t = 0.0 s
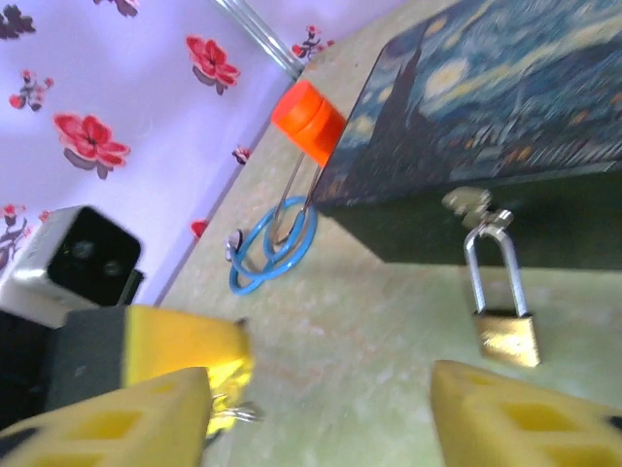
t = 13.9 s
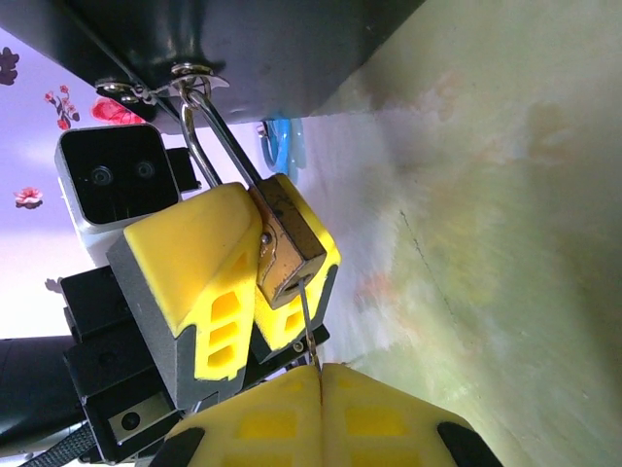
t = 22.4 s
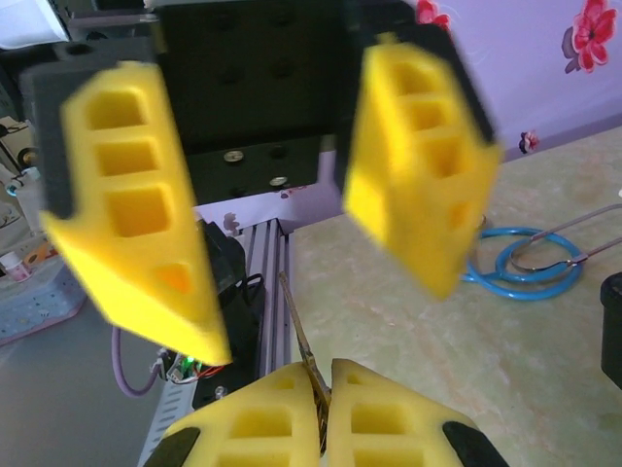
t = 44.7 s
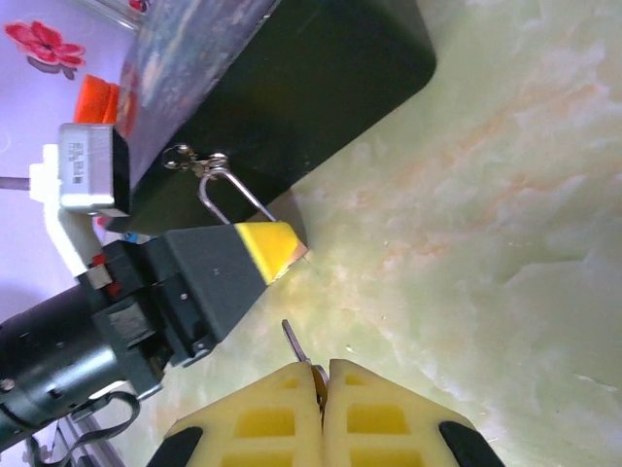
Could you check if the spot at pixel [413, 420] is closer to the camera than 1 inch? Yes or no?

no

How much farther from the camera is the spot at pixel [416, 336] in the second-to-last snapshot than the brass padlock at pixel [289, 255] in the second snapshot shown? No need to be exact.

12 inches

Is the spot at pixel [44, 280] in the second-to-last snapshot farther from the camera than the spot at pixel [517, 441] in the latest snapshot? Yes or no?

yes

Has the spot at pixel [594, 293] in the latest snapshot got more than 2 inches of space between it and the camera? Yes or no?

yes

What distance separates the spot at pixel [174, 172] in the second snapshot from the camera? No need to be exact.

7 inches

